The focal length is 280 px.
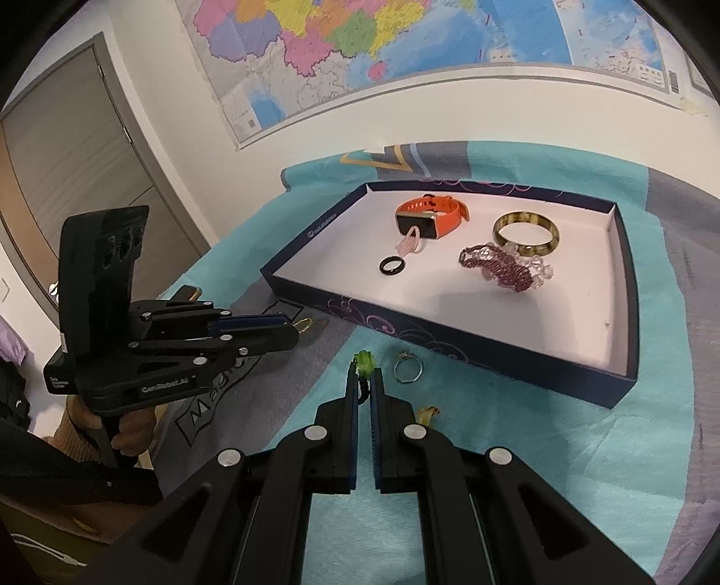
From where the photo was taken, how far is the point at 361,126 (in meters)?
0.397

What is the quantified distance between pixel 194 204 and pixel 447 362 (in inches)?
57.27

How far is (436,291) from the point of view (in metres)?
0.201

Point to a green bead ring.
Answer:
[363,361]

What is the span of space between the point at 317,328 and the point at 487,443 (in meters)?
0.152

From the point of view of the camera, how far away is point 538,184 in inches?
10.70

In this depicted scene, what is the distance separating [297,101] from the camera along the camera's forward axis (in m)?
0.415

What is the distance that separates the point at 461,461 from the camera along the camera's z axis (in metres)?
0.063

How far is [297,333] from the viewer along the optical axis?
0.184 metres

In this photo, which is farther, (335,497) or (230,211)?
(230,211)

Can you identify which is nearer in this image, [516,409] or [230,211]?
[516,409]

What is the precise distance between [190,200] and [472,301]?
1.446m

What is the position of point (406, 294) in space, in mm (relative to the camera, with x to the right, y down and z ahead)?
(35, -12, 209)

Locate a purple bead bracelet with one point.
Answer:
[498,266]

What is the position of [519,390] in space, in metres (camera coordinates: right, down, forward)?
(0.087, 0.044, 0.129)

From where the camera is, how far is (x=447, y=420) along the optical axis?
5.33 inches

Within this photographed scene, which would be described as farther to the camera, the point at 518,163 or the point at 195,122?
the point at 195,122

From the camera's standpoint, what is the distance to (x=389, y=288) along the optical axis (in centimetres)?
22.1

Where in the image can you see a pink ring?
(409, 240)

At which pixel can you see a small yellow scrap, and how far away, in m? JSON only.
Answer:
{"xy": [426, 412], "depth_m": 0.130}

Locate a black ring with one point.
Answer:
[390, 266]

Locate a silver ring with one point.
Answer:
(407,367)

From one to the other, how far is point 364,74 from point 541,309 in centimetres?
41.3
